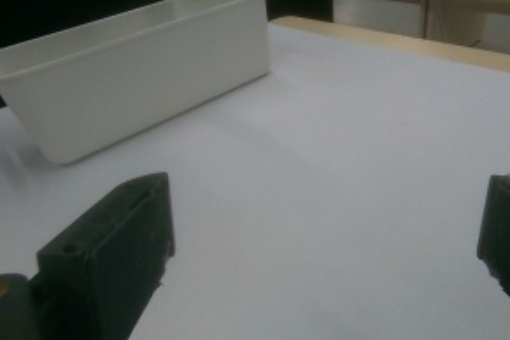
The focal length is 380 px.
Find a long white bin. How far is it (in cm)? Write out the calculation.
Location: (99, 79)
Edge pixels: (13, 112), (266, 37)
Size in the image = √((266 − 13)² + (112 − 37)²) = 264 px
Physical size ≈ 25.7 cm
Depth = focal length × physical size ÷ size in the image = 380 × 25.7 ÷ 264 = 37.0 cm
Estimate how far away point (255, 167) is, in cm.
32.0
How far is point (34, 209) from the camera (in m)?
0.310
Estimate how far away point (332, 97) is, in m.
0.401
